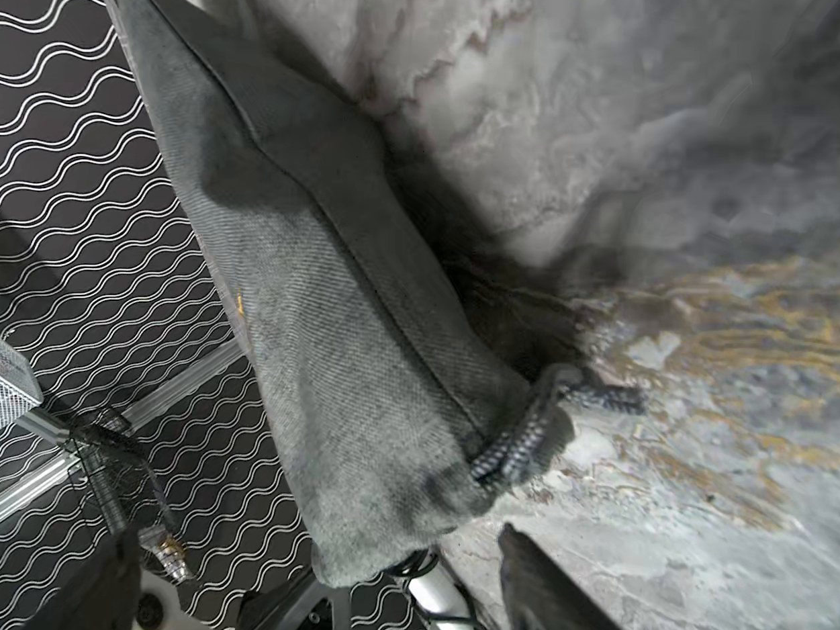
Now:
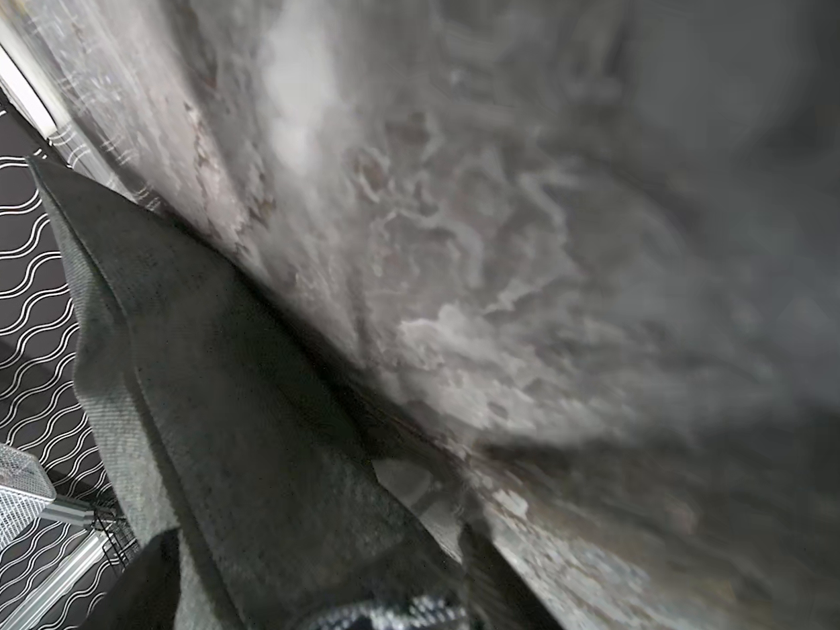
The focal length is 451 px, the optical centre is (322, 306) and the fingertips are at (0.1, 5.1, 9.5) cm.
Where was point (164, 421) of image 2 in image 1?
[348, 235]
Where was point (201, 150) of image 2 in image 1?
out of view
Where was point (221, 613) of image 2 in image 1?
[431, 388]
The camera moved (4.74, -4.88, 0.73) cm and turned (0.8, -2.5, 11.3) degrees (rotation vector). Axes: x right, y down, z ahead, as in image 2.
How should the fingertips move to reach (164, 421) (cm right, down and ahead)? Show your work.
In image 1: (348, 235)
Lens distortion: small
With the camera's turn undone = (348, 235) rotated by (-0.8, 2.5, -11.3) degrees = (354, 236)
Shift in x = 354 − 164 = 190 px
Pixels from centre = 354 − 322 = 32 px
Depth = (focal length × move right − pixels from centre × move ahead) ÷ shift = (451 × 4.74 − 32 × 0.73) ÷ 190 = (2137.74 − 23.36) ÷ 190 = 2114.38 ÷ 190 = 11.1 cm
Right of the camera ≈ -3.9 cm
Down from the camera ≈ 2.7 cm
Offset = (right, down, depth) − fingertips = (-3.9, 2.7, 11.1) − (0.1, 5.1, 9.5) = (-4.0, -2.4, 1.6) cm
Is that point where the fingertips would close? no
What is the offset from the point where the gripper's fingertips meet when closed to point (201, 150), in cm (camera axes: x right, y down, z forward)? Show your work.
In image 1: out of view, so can't triangulate
Depth by eye ≈ 10.5 cm
Right of the camera ≈ -2.8 cm
Down from the camera ≈ -3.4 cm
Offset = (right, down, depth) − fingertips = (-2.8, -3.4, 10.5) − (0.1, 5.1, 9.5) = (-2.9, -8.5, 1.0) cm
Is that point where the fingertips would close? no
